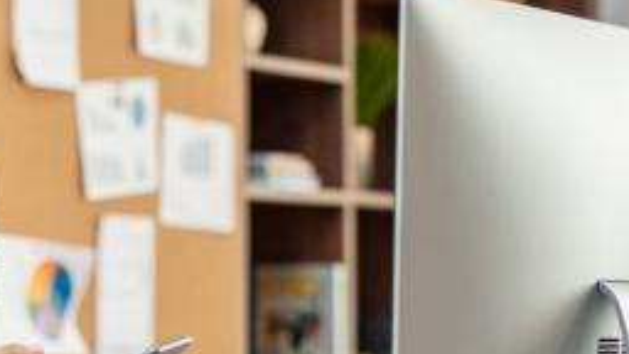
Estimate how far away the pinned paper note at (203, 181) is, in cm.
353.3
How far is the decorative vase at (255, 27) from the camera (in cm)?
384.7
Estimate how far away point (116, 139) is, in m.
3.33
